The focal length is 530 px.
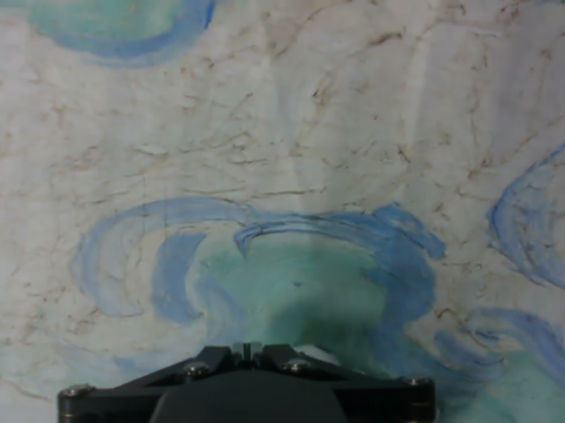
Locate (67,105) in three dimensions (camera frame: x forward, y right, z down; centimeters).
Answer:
(25.8, -10.6, -5.3)

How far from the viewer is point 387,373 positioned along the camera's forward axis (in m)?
0.29

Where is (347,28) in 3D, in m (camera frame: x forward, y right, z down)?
(0.269, 0.033, -0.092)

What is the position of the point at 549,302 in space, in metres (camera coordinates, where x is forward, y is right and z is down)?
(0.298, 0.144, 0.049)

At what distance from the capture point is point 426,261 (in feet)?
0.94

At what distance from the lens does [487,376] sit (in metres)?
0.30

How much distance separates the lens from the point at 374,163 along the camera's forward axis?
0.913ft

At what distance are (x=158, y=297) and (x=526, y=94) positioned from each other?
219 mm

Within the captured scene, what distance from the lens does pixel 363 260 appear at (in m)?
0.28

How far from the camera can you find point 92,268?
0.27m

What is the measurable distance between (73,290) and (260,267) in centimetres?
9.7

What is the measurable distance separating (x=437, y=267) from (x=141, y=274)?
0.16 m

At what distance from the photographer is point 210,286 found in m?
0.28

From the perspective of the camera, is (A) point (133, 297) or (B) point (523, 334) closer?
(A) point (133, 297)

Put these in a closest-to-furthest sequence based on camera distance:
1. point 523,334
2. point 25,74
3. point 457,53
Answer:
1. point 25,74
2. point 457,53
3. point 523,334

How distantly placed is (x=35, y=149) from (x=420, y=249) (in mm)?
204

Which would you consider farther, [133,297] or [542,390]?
[542,390]

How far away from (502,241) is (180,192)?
17.2 centimetres

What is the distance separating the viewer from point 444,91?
0.28m

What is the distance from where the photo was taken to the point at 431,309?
29.1 cm

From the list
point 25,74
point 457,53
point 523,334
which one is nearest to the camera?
point 25,74

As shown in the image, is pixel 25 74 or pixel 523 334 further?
pixel 523 334

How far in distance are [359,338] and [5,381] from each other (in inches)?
7.30
